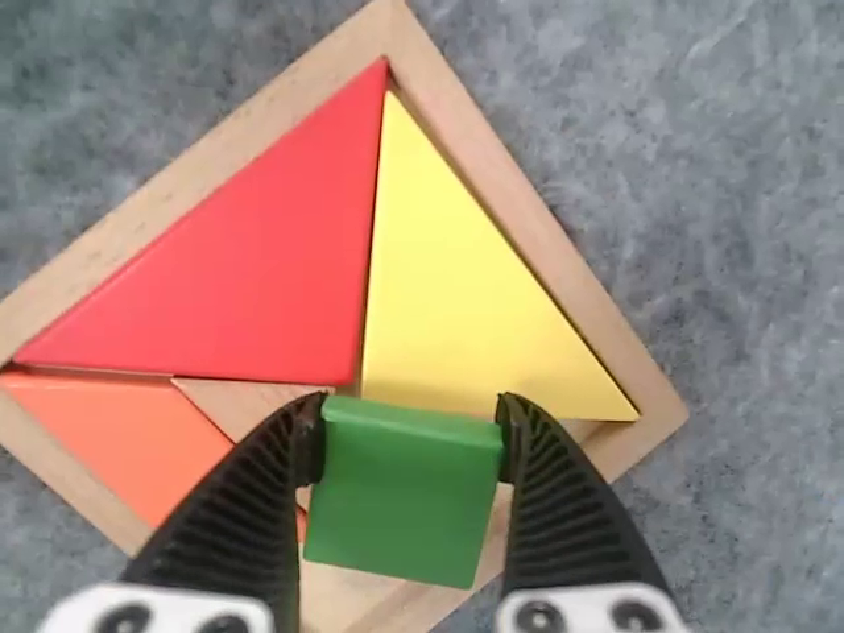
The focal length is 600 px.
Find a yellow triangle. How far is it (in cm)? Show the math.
Location: (449, 303)
Endpoints: (361, 372), (516, 252)
Size in the image = sqrt((516 - 361)^2 + (372 - 252)^2) = 196 px
Physical size: about 4.4 cm
Distance from the camera = focal length * physical size / size in the image = 600 * 4.4 / 196 = 13.5 cm
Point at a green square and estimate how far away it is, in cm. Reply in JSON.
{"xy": [397, 495], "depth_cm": 12.0}
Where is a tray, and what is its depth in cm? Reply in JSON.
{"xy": [528, 231], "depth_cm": 13.3}
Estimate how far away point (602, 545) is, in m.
0.09
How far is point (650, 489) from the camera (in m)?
0.16
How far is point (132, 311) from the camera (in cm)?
12.1
